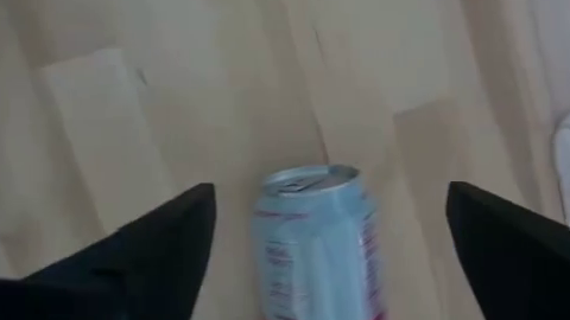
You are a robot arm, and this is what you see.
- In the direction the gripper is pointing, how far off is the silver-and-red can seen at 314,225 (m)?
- Still 0.049 m.
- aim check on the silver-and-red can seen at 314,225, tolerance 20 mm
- no
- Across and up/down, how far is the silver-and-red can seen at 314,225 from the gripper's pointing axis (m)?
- Shift 0.002 m to the right and 0.043 m down.
